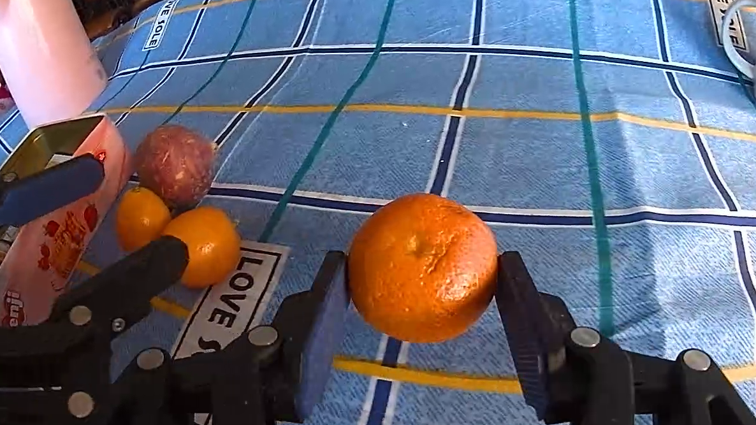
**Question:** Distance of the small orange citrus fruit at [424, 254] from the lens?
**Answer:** 10.3 cm

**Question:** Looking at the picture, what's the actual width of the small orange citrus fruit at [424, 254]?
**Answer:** 4.2 cm

